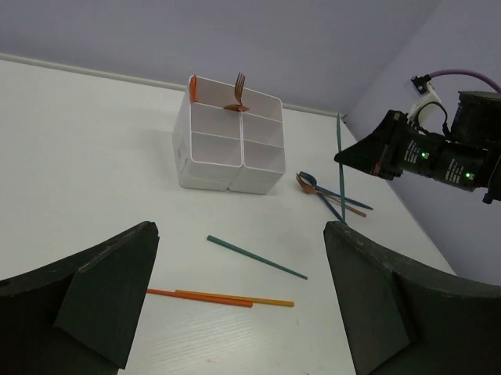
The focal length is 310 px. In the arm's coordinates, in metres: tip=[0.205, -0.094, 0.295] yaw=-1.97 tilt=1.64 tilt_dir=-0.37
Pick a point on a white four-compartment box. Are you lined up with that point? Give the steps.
White four-compartment box: pixel (227, 150)
Where the gripper would land if lowered vertically: (138, 369)
Error right in the picture: about 0.058 m
Error up in the picture: about 0.331 m
Picture right, in the arm's axes = (cos(yaw), sin(yaw)) = (cos(-1.97), sin(-1.97)) = (-0.389, -0.921)
Picture up, in the arm's axes = (-sin(yaw), cos(yaw)) = (0.921, -0.389)
Move = error right * picture right + error up * picture up = 0.058 * (-0.389, -0.921) + 0.331 * (0.921, -0.389) = (0.282, -0.182) m
New position = tip + move = (0.205, -0.094) + (0.282, -0.182) = (0.487, -0.276) m
Distance to move = sqrt(0.282^2 + (-0.182)^2) = 0.336 m
Lined up (within 0.02 m)? 0.336 >= 0.02, so no
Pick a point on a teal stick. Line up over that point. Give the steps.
Teal stick: pixel (211, 238)
Where the gripper would land if lowered vertically: (138, 369)
Error right in the picture: about 0.068 m
Error up in the picture: about 0.195 m
Picture right, in the arm's axes = (cos(yaw), sin(yaw)) = (cos(-1.97), sin(-1.97)) = (-0.389, -0.921)
Picture up, in the arm's axes = (-sin(yaw), cos(yaw)) = (0.921, -0.389)
Move = error right * picture right + error up * picture up = 0.068 * (-0.389, -0.921) + 0.195 * (0.921, -0.389) = (0.153, -0.138) m
New position = tip + move = (0.205, -0.094) + (0.153, -0.138) = (0.358, -0.232) m
Distance to move = sqrt(0.153^2 + (-0.138)^2) = 0.206 m
Already lined up (within 0.02 m)? 0.206 >= 0.02, so no
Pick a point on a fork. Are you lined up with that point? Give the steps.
Fork: pixel (239, 107)
Where the gripper would land if lowered vertically: (138, 369)
Error right in the picture: about 0.057 m
Error up in the picture: about 0.394 m
Picture right, in the arm's axes = (cos(yaw), sin(yaw)) = (cos(-1.97), sin(-1.97)) = (-0.389, -0.921)
Picture up, in the arm's axes = (-sin(yaw), cos(yaw)) = (0.921, -0.389)
Move = error right * picture right + error up * picture up = 0.057 * (-0.389, -0.921) + 0.394 * (0.921, -0.389) = (0.341, -0.206) m
New position = tip + move = (0.205, -0.094) + (0.341, -0.206) = (0.546, -0.300) m
Distance to move = sqrt(0.341^2 + (-0.206)^2) = 0.398 m
Lined up (within 0.02 m)? 0.398 >= 0.02, so no
